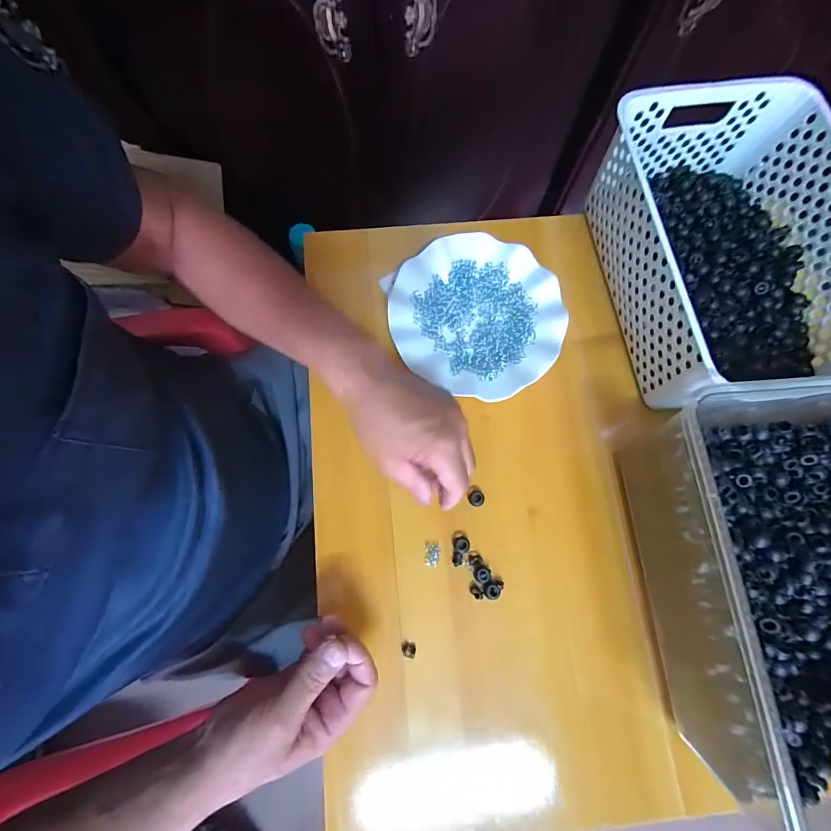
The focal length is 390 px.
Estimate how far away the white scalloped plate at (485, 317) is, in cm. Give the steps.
Opposite edges: (387, 317), (568, 317)
Actual size ≈ 19.6 cm
Size in pixels = 568 − 387 = 181 px
Depth = focal length × actual size ÷ size in pixels = 390 × 19.6 ÷ 181 = 42.2 cm
